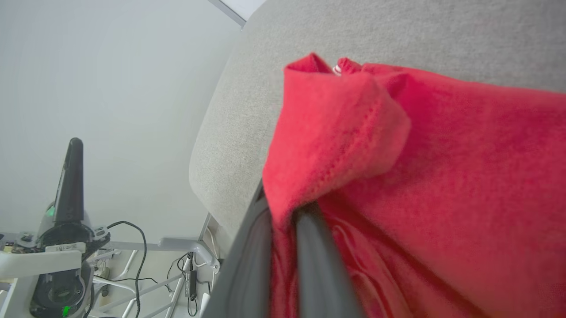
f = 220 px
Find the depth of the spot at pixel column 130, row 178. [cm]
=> The spot at pixel column 130, row 178 appears at a camera distance of 77.2 cm.
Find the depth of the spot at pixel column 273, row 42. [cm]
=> The spot at pixel column 273, row 42 appears at a camera distance of 37.6 cm.
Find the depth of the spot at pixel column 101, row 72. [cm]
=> The spot at pixel column 101, row 72 appears at a camera distance of 70.9 cm.
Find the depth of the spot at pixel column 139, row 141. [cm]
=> The spot at pixel column 139, row 141 appears at a camera distance of 78.9 cm.
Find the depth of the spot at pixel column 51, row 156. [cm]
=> The spot at pixel column 51, row 156 appears at a camera distance of 58.1 cm.
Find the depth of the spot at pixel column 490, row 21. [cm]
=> The spot at pixel column 490, row 21 appears at a camera distance of 14.2 cm.
